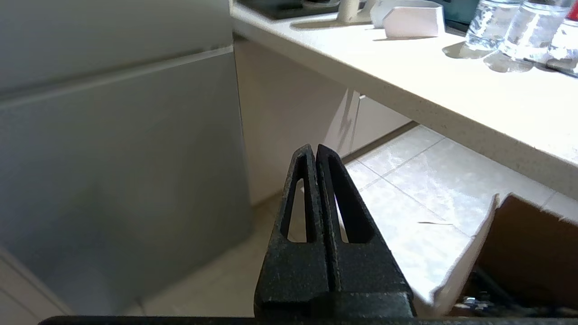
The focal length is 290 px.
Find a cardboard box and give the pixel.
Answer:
(533, 243)

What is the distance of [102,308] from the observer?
0.885m

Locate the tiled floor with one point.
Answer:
(406,181)
